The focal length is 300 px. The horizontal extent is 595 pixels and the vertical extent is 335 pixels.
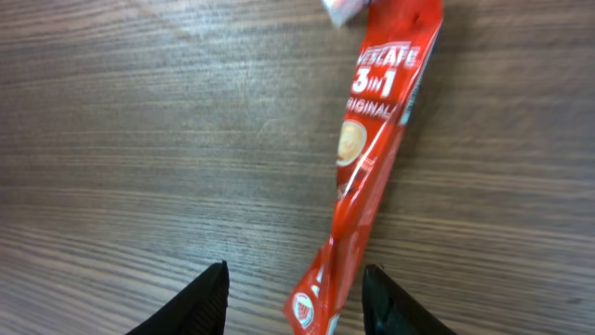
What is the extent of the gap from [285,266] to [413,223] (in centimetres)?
6.5

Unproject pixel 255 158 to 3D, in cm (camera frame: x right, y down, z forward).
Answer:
(-1.9, -0.4, 14.3)

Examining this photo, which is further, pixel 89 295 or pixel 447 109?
pixel 89 295

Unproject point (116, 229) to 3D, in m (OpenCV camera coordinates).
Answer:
(-0.109, 0.038, 0.183)

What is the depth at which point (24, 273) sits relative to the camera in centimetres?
22.4

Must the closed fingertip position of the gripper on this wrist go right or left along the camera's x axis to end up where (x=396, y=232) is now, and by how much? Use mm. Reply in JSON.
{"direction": "right", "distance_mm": 44}

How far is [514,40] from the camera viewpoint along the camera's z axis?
10.3 cm

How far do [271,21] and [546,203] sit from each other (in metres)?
0.128

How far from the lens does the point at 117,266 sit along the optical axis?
190mm

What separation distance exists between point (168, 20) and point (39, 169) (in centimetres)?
13.7

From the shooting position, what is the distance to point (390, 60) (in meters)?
0.100

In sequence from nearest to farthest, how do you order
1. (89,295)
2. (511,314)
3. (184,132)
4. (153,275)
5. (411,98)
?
1. (411,98)
2. (511,314)
3. (184,132)
4. (153,275)
5. (89,295)

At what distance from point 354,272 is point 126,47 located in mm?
155

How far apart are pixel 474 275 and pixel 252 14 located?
144 millimetres

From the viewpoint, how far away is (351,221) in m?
0.110

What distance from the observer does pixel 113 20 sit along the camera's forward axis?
0.499 feet

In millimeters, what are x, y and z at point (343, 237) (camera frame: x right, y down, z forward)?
(18, 26, 111)

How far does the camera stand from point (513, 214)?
114mm

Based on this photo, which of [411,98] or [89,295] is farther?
[89,295]

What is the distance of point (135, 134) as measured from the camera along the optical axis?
0.534 feet

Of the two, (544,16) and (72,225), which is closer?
(544,16)

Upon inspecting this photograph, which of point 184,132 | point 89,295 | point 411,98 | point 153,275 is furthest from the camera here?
point 89,295

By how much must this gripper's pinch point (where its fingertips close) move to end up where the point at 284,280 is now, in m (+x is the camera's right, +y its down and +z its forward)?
(-0.005, 0.023, 0.058)

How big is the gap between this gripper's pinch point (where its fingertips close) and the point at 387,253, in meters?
0.056

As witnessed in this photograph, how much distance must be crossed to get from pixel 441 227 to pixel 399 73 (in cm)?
6.7

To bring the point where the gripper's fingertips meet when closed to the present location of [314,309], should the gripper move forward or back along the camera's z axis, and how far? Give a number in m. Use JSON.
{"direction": "forward", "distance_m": 0.029}

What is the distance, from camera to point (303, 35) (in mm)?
125
